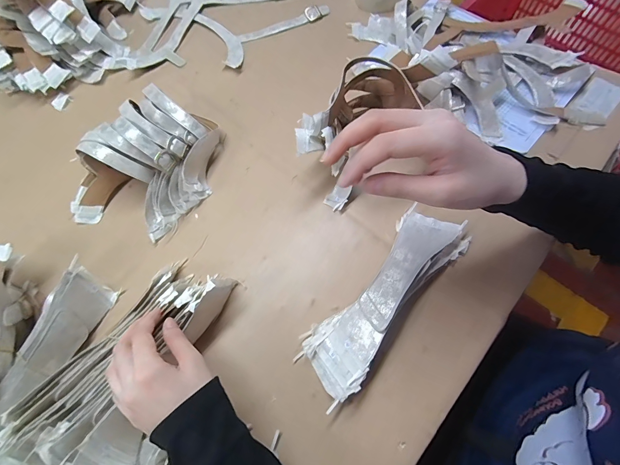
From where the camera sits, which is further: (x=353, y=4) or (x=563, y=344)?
(x=353, y=4)

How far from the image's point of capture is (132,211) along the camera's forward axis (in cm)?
46.3

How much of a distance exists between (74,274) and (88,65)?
0.399 metres

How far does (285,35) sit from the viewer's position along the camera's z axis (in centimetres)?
58.9

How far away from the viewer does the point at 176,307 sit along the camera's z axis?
34.1 centimetres

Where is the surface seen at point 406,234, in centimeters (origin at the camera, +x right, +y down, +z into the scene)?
(11.5, 0.3, 39.0)

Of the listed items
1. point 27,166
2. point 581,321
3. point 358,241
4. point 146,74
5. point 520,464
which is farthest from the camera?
point 581,321

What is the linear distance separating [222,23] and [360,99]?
1.093 feet

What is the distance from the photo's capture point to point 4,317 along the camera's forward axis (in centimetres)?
34.9

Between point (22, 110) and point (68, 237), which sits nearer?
point (68, 237)

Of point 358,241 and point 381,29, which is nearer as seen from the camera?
point 358,241

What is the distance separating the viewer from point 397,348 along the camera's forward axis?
37.6 centimetres

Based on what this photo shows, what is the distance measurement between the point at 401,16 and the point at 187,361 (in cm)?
58.0

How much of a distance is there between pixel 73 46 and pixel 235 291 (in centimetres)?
49.9

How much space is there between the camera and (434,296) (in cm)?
39.5

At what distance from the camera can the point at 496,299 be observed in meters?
0.392

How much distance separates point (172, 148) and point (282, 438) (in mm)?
370

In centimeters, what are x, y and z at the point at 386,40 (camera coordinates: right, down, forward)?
(13.6, -34.1, 58.0)

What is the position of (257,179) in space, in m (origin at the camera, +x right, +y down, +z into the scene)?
(-0.077, -0.077, 0.476)

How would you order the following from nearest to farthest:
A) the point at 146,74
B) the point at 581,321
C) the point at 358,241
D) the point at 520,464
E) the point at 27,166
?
the point at 520,464
the point at 358,241
the point at 27,166
the point at 146,74
the point at 581,321

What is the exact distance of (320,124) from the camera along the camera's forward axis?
0.390 m

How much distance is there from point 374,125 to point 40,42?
0.602 metres

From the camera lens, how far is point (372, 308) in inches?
14.01
